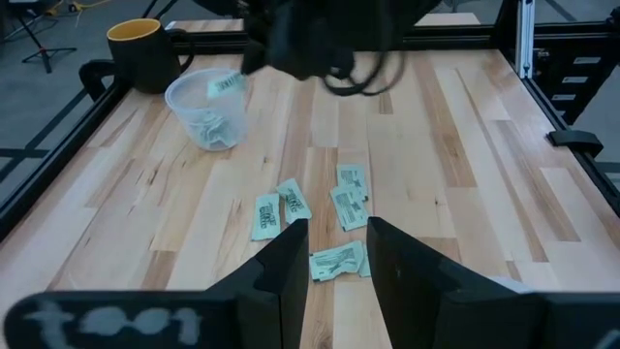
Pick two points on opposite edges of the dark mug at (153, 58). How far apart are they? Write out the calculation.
True span ≈ 12.4 cm
Endpoints: (145, 19), (161, 92)
Span in the image = √((161 - 145)² + (92 - 19)²) = 75 px
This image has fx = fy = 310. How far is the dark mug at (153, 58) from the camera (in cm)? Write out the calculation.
Distance from the camera = focal length · true span / span in the image = 310 · 12.4 / 75 = 51.3 cm
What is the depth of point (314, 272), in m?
0.33
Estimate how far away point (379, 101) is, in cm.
53.2
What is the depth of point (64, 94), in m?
2.25
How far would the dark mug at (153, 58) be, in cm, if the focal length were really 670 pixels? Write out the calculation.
Distance from the camera = focal length · true span / span in the image = 670 · 12.4 / 75 = 110.8 cm
